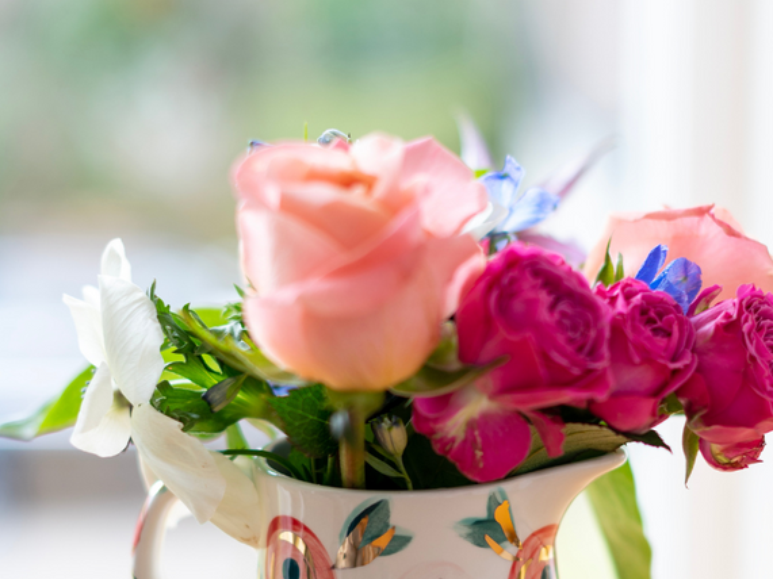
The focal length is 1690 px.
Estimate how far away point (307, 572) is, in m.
0.468
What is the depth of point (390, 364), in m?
0.407
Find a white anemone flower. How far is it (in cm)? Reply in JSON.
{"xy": [130, 399], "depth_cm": 44.5}
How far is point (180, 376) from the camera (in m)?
0.469
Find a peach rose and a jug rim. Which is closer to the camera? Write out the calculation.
Peach rose: pixel (355, 253), depth ≈ 39.6 cm
Jug rim: pixel (490, 484), depth ≈ 46.3 cm
Compare the depths: 39.6 < 46.3
Closer: peach rose
